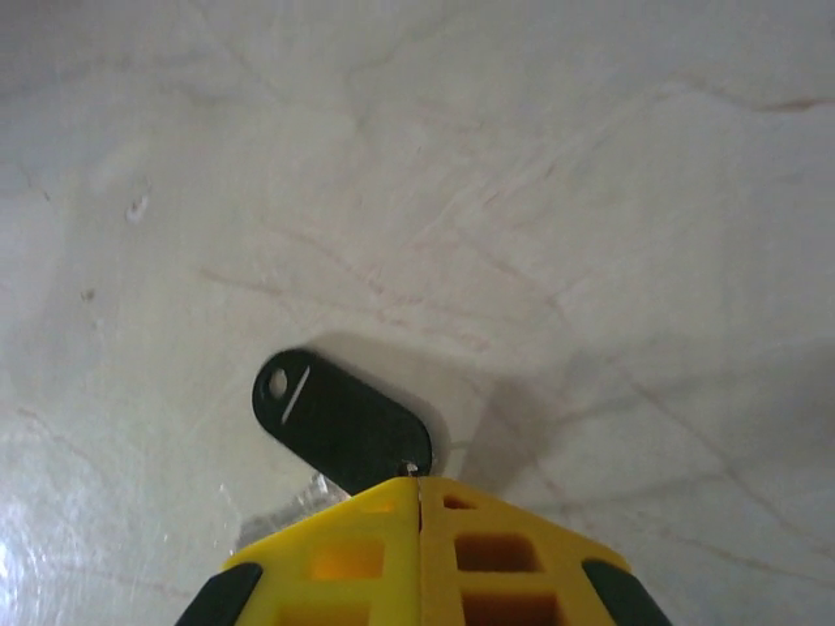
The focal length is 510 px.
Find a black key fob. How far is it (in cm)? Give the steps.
Position in the image: (337, 420)
Edge pixels: (316, 468), (367, 385)
Size in pixels = sqrt((367 - 316)^2 + (468 - 385)^2) = 97 px
Actual size: about 2.3 cm
Distance = focal length * actual size / size in pixels = 510 * 2.3 / 97 = 12.1 cm
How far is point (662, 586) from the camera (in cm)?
9.2
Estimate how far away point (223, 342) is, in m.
0.13
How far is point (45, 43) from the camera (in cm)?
17.1
